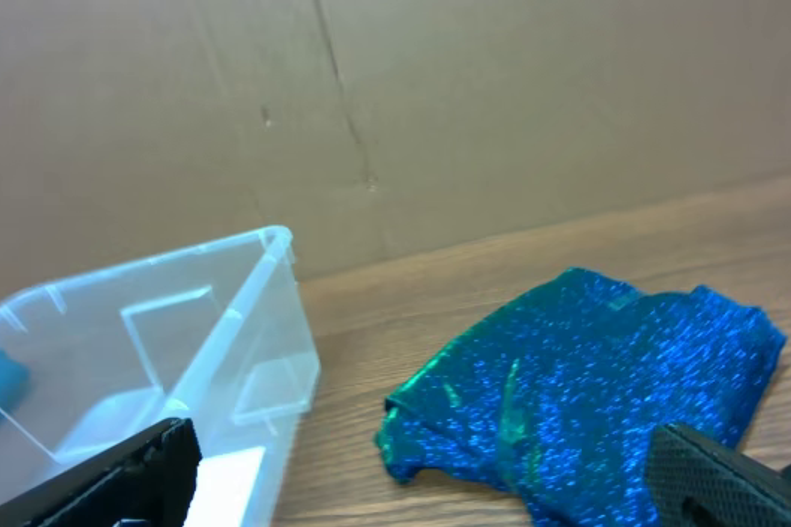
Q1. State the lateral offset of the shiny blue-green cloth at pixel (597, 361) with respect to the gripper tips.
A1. 12.1 cm to the right

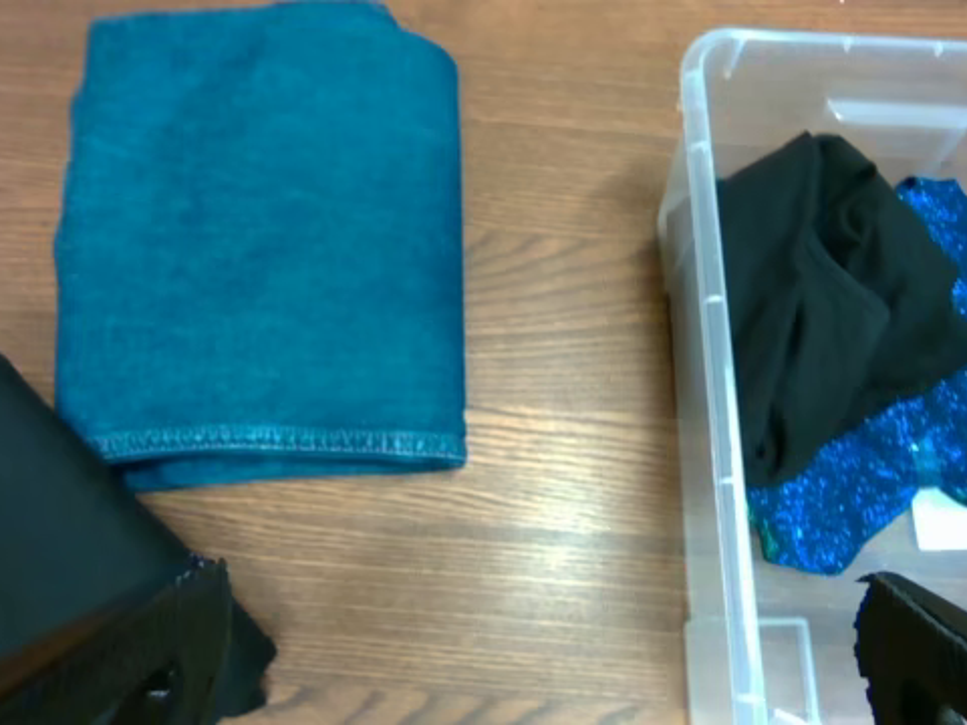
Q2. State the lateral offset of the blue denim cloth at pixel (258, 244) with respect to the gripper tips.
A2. 15.5 cm to the left

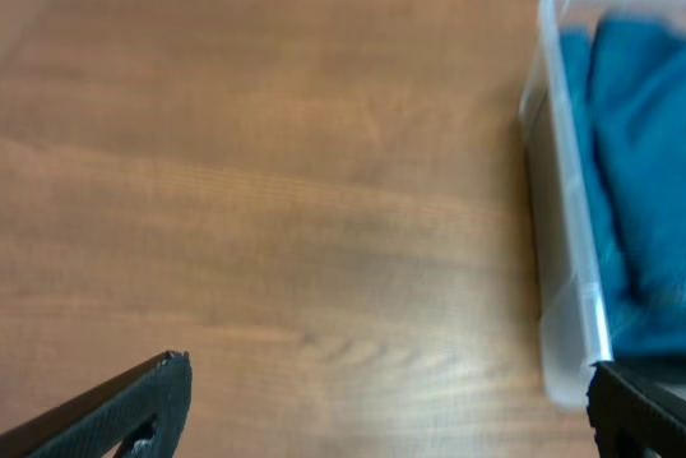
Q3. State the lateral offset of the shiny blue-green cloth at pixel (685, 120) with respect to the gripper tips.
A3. 24.3 cm to the right

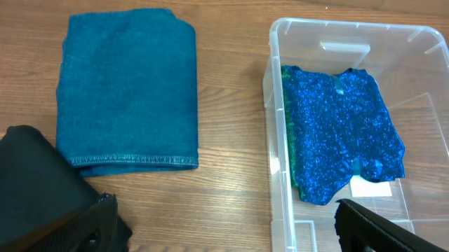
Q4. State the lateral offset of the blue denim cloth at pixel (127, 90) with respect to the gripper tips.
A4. 15.7 cm to the left

